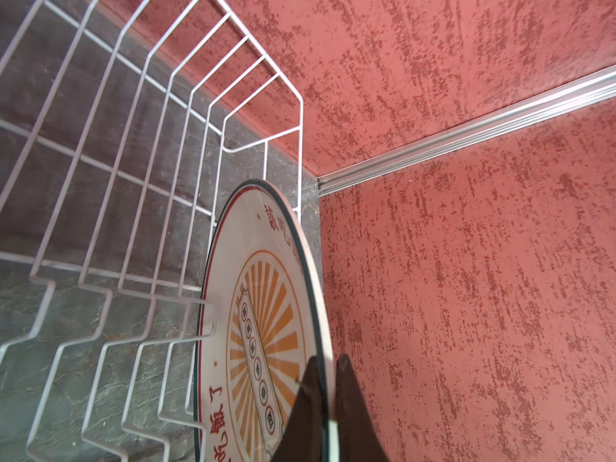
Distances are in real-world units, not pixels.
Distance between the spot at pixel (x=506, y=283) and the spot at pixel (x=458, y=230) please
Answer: Roughly 0.115 m.
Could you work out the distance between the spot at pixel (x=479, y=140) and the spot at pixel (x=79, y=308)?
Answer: Roughly 0.632 m.
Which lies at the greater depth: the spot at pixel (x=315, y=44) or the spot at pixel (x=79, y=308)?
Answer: The spot at pixel (x=315, y=44).
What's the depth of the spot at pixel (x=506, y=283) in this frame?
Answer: Roughly 0.425 m.
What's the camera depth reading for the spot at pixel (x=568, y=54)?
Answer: Roughly 0.358 m.
